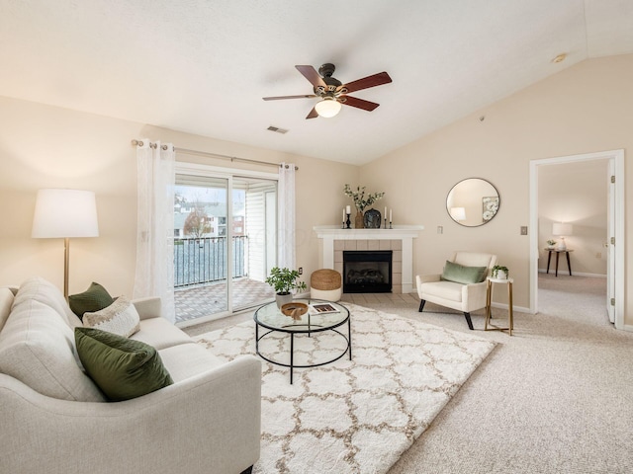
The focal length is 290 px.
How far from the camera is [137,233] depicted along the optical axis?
10.4ft

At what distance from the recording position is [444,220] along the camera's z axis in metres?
4.77

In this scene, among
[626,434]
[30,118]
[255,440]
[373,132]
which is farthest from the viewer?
[373,132]

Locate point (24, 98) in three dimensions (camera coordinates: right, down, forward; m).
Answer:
(-2.50, -1.19, 2.51)

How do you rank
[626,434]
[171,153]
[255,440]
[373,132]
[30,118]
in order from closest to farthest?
[255,440] < [626,434] < [30,118] < [171,153] < [373,132]

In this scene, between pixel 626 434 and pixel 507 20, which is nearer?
pixel 626 434

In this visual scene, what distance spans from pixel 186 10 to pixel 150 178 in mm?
1751

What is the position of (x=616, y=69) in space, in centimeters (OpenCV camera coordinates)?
(343, -192, 336)

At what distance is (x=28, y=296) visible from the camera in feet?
5.41

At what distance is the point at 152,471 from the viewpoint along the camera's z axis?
113cm

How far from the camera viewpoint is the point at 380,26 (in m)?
2.42

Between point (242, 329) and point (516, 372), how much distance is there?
2706 mm

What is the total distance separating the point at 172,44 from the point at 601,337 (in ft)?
16.3

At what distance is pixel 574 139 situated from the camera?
11.9 ft

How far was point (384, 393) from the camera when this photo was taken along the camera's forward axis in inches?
84.5

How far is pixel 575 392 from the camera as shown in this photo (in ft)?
7.06

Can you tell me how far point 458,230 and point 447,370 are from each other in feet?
9.01

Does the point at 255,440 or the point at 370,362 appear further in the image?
the point at 370,362

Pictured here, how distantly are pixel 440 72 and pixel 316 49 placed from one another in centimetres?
153

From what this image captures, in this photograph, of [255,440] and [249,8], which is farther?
[249,8]

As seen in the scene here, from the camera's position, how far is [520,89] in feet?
12.9

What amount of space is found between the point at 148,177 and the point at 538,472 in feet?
12.6

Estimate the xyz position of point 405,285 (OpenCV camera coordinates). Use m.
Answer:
(1.56, 0.86, 5.17)
